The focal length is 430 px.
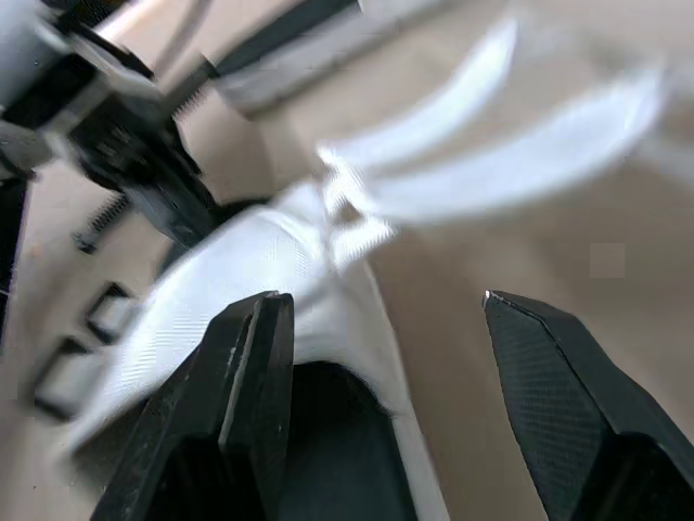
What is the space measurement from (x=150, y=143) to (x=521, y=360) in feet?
0.623

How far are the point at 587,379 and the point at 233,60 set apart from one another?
299 mm

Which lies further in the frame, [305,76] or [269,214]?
[305,76]

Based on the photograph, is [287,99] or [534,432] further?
[287,99]

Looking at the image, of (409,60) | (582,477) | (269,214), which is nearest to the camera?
(582,477)

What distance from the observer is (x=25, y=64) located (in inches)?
6.46

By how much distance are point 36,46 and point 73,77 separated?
17 millimetres

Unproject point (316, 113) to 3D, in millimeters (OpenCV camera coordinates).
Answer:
(-18, -95, 265)

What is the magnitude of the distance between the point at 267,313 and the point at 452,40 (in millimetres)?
220

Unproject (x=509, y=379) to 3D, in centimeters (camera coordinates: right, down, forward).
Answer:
(3.4, 2.3, 8.8)

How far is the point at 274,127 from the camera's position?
278 millimetres

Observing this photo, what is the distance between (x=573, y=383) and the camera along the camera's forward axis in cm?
6.4

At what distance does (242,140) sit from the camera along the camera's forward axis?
289mm

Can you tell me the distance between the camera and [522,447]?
0.268 feet

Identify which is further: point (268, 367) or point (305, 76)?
point (305, 76)

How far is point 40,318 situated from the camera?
28.6 cm

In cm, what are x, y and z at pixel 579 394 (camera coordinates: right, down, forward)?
(3.4, 1.9, 6.2)

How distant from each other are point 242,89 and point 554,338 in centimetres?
28.0

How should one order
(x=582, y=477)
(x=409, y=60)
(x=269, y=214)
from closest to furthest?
1. (x=582, y=477)
2. (x=269, y=214)
3. (x=409, y=60)

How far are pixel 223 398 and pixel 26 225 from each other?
1.432ft

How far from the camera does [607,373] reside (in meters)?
0.065

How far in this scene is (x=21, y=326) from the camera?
0.960 ft

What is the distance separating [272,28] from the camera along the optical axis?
0.285 meters
